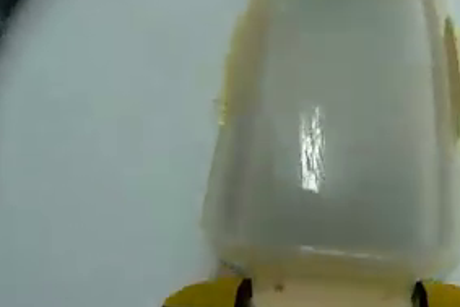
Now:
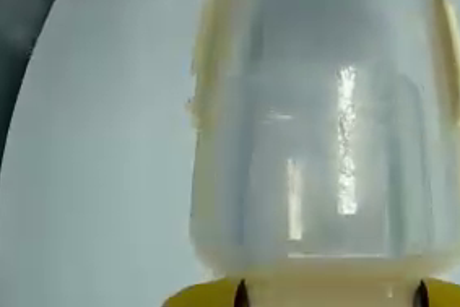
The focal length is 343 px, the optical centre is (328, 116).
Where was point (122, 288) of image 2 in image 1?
out of view
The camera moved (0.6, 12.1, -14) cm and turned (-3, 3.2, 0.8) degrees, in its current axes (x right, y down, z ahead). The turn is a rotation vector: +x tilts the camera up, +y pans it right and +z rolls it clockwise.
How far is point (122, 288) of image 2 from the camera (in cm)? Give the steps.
In image 1: out of view, so can't triangulate
Estimated depth ≈ 18.5 cm
